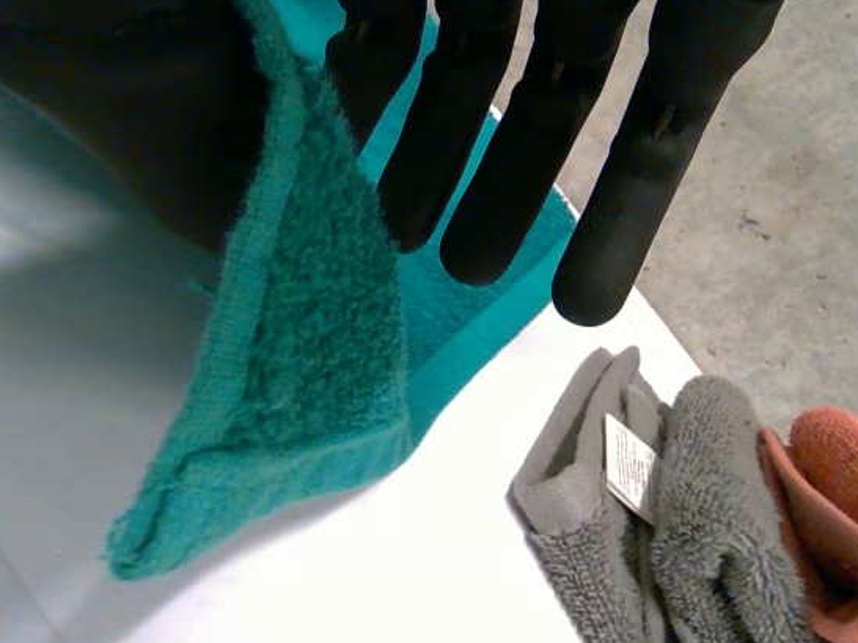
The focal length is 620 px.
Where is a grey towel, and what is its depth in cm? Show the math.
Position in the image: (726, 579)
Edges: (652, 560), (778, 526)
Apparent size = sqrt((778 - 652)**2 + (560 - 526)**2) = 131 px
Real size ~ 4.5 cm
Depth = focal length * real size / apparent size = 620 * 4.5 / 131 = 21.3 cm
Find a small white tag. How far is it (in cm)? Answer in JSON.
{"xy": [632, 458], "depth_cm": 26.3}
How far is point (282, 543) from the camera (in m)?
0.157
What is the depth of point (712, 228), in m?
0.535
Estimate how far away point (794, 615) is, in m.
0.191
